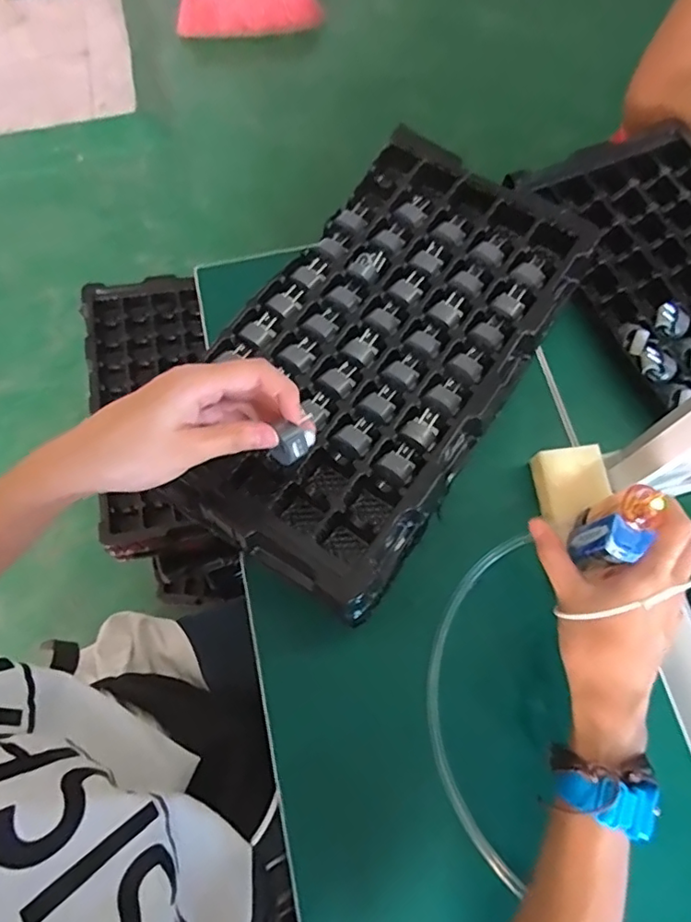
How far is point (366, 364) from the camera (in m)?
0.407
